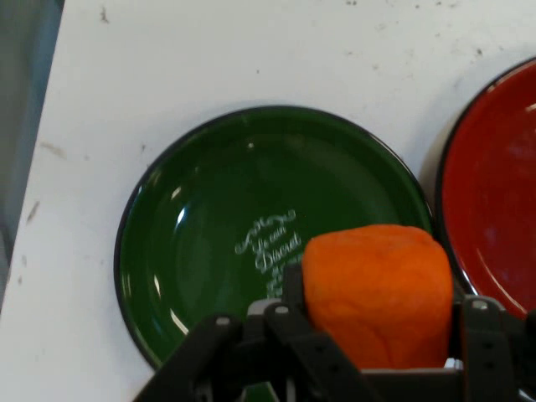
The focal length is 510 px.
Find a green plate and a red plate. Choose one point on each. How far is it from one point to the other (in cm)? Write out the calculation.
Green plate: at (201, 251), depth ≈ 37.9 cm
Red plate: at (495, 185), depth ≈ 37.4 cm
Gap across the image ≈ 22.2 cm
Depth gap = 37.9 − 37.4 = 0.5 cm
Distance = √(gap across the image² + depth gap²) = √(22.2² + 0.5²) = 22.2 cm
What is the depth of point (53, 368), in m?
0.366
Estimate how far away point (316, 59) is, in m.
0.419
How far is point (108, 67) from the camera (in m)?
0.431
